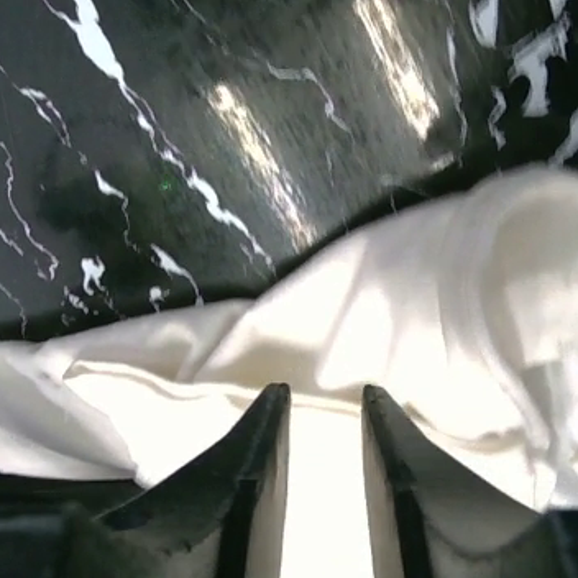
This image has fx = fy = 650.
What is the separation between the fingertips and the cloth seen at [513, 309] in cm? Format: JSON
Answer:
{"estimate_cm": 5.7}
